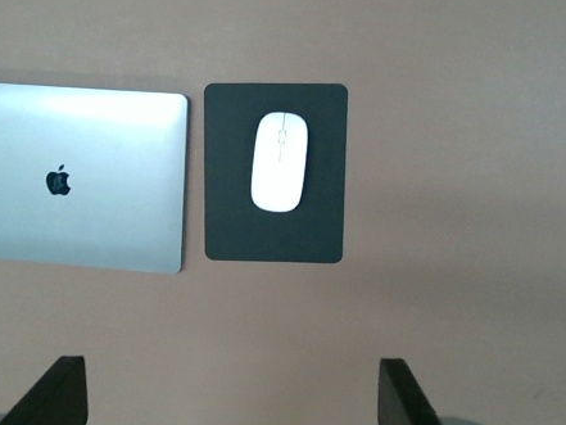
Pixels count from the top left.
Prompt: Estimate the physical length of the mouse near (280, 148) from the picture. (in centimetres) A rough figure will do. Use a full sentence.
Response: The span of the mouse near (280, 148) along its longest direction is 11 centimetres.

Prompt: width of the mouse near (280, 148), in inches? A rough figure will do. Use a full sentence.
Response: The breadth of the mouse near (280, 148) is about 2 inches.

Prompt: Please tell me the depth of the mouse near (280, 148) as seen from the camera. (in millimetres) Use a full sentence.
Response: The mouse near (280, 148) is at a depth of 557 millimetres.

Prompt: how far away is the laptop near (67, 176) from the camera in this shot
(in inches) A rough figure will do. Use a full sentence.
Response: The depth of the laptop near (67, 176) is 23 inches.

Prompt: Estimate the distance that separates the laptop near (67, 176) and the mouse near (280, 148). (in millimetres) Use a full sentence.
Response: A straight line from the laptop near (67, 176) to the mouse near (280, 148) would be 252 millimetres long.

